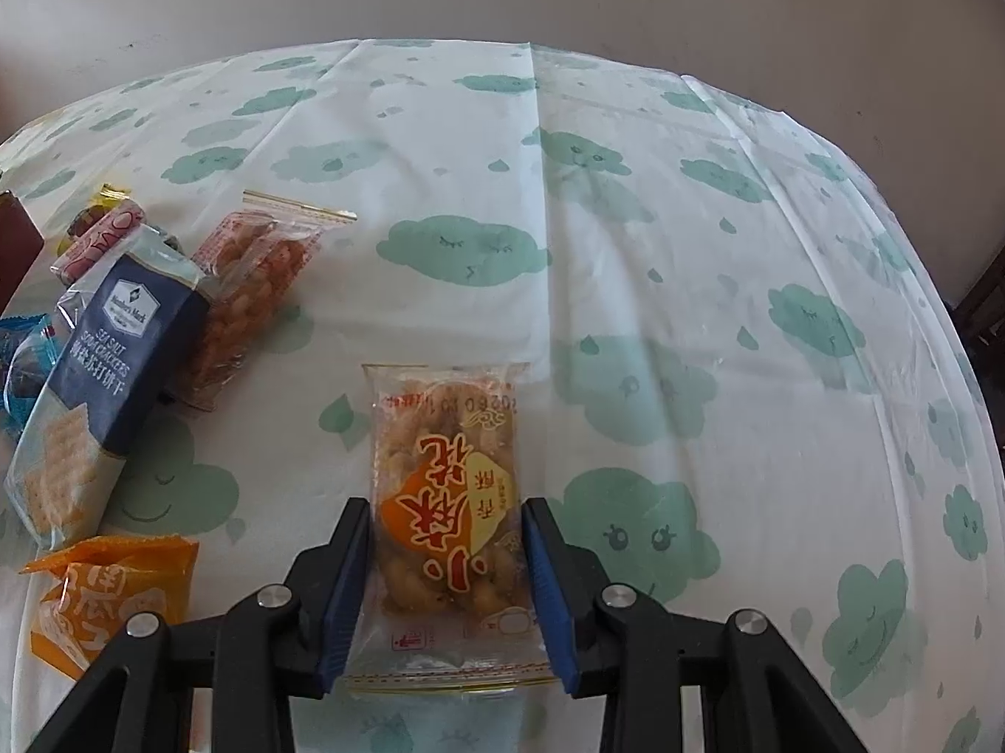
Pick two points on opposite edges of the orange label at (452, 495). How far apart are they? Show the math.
Physical size: about 2.9 cm
Endpoints: (422, 552), (477, 451)
Size in the image = sqrt((477 - 422)^2 + (552 - 451)^2) = 115 px
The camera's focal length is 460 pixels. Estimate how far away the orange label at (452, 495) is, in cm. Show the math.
Distance = focal length * physical size / size in the image = 460 * 2.9 / 115 = 11.6 cm
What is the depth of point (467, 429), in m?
0.119
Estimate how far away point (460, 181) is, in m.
0.216
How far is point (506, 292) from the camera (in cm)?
17.4
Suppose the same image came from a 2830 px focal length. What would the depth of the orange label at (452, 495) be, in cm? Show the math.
Distance = focal length * physical size / size in the image = 2830 * 2.9 / 115 = 71.4 cm
